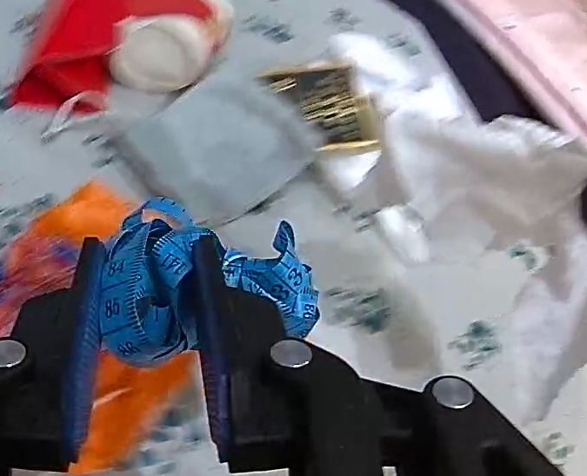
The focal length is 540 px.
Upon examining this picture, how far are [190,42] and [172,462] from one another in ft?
0.70

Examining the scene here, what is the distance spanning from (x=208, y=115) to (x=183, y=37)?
0.05m

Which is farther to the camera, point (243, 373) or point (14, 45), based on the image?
point (14, 45)

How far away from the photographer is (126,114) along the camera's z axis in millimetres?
282

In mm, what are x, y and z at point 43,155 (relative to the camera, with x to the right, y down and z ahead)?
(-123, -39, 243)

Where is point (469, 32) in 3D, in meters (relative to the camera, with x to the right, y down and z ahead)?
(0.211, -0.217, 0.558)

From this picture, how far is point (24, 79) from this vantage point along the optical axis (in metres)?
0.25

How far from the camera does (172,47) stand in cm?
27.6

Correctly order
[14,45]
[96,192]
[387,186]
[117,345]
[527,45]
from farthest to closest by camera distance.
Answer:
[527,45]
[14,45]
[96,192]
[387,186]
[117,345]

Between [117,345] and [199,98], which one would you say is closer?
[117,345]

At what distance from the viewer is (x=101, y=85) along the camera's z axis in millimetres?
278

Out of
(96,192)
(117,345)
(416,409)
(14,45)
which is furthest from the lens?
(14,45)

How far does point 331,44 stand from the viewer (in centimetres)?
30.9

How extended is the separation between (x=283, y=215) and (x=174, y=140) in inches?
2.84

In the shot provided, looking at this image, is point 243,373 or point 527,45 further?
point 527,45

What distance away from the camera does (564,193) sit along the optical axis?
6.75 inches

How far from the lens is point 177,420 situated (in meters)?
0.21

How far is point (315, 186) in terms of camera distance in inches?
12.31

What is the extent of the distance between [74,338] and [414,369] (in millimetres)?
221

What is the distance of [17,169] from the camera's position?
231mm

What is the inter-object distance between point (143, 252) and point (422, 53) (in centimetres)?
42.9

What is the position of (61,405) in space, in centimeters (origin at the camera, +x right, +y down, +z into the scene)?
(-3.1, 2.6, 7.0)

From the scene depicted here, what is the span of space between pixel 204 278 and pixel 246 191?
0.589ft
